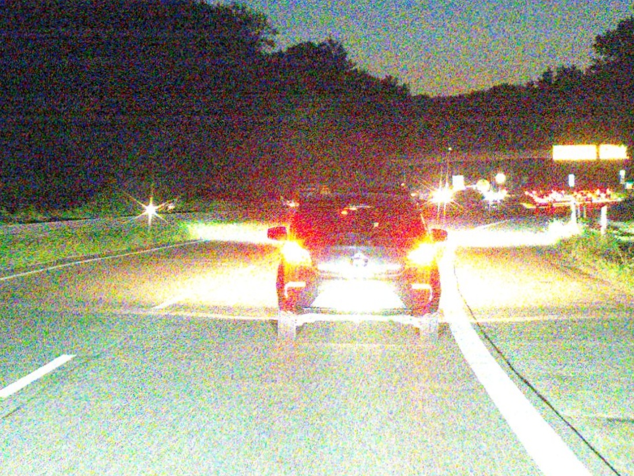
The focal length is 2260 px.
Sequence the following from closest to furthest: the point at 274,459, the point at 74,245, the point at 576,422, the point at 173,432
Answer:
1. the point at 274,459
2. the point at 173,432
3. the point at 576,422
4. the point at 74,245

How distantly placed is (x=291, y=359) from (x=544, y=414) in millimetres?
4725

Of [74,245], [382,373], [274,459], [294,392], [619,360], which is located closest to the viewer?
[274,459]

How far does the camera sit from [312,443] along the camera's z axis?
1354 centimetres

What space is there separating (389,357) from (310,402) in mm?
4500

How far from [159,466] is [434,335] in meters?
9.29

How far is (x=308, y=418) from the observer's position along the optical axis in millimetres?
15152

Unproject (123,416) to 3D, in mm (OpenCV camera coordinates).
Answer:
(-1277, 1173, 14991)

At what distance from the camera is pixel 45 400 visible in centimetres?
1587

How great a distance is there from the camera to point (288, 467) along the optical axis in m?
12.6

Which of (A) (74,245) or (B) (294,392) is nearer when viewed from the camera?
(B) (294,392)

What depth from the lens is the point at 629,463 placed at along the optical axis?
42.3 ft

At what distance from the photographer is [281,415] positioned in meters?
15.2

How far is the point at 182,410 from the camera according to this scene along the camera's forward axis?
15512 millimetres

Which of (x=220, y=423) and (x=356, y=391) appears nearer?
(x=220, y=423)

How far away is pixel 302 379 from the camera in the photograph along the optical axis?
1811 cm

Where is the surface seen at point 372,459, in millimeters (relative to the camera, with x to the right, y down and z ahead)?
(321, 1274, 13121)

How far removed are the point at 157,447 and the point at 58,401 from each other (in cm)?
295

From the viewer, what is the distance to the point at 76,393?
16.5 meters

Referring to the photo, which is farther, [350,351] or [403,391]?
[350,351]

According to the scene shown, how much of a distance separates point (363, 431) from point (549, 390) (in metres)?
3.39

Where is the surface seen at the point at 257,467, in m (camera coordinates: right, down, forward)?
(-0.33, 1.26, 12.56)

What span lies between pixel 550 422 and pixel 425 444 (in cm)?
159
